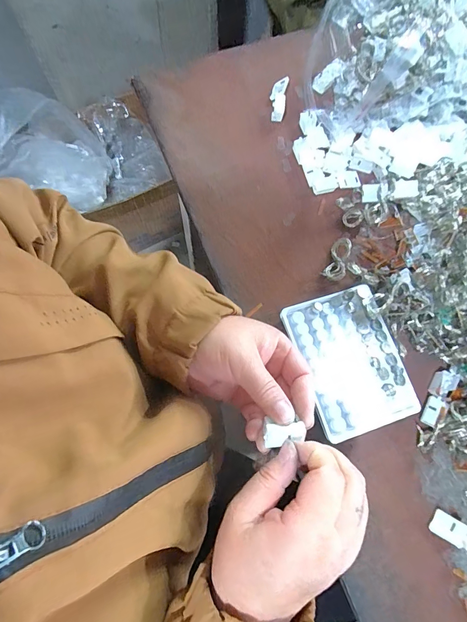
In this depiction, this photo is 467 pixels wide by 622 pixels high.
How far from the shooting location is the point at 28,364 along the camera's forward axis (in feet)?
0.604

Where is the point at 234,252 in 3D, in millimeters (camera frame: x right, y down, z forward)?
(1, -65, 369)

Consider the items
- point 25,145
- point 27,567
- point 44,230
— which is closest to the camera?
point 27,567

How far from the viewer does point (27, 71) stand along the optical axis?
93.9 centimetres

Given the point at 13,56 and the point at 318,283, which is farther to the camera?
the point at 13,56

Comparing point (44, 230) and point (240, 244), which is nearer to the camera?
point (44, 230)

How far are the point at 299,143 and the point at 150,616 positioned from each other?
0.442 meters

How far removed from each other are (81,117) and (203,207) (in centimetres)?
74.1

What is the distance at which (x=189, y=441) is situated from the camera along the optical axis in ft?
0.739

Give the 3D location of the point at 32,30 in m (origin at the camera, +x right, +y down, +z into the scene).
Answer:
(-0.494, -0.687, 0.819)

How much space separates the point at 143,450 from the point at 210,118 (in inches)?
15.20

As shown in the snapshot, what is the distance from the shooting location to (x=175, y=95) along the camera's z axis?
0.411 meters

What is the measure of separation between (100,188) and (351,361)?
0.870 meters

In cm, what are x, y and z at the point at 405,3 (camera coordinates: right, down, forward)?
(18.8, -33.7, 36.6)

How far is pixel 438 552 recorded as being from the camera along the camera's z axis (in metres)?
0.295

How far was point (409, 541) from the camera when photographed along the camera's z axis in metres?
0.297

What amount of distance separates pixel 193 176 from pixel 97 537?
0.350 metres

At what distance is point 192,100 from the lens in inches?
16.34

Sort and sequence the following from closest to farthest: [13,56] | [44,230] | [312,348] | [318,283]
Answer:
1. [44,230]
2. [312,348]
3. [318,283]
4. [13,56]

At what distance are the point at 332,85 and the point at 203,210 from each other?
0.236m

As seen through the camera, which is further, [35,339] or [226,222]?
[226,222]

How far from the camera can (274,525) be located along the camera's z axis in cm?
18.9

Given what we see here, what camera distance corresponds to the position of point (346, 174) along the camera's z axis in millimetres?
385
